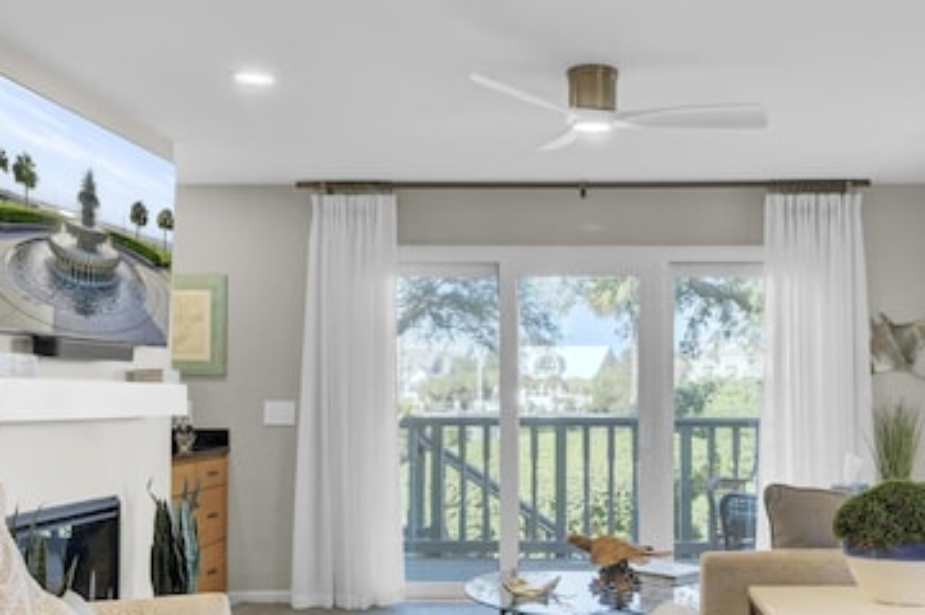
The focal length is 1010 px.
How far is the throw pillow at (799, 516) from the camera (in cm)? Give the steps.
Edges: (762, 497), (847, 497)
Physical span ≈ 20.4 cm
Span in pixels = 847 − 762 = 85 px
Depth = focal length × physical span ÷ span in pixels = 1010 × 20.4 ÷ 85 = 242.4 cm
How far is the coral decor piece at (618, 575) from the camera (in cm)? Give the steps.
Edges: (569, 544), (637, 576)
Physical span ≈ 28.2 cm
Span in pixels = √((637 − 569)² + (576 − 544)²) = 75 px
Depth = focal length × physical span ÷ span in pixels = 1010 × 28.2 ÷ 75 = 379.8 cm
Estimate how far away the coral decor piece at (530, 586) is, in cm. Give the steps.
Edges: (500, 586), (556, 588)
Physical span ≈ 20.3 cm
Span in pixels = √((556 − 500)² + (588 − 586)²) = 56 px
Depth = focal length × physical span ÷ span in pixels = 1010 × 20.3 ÷ 56 = 366.1 cm
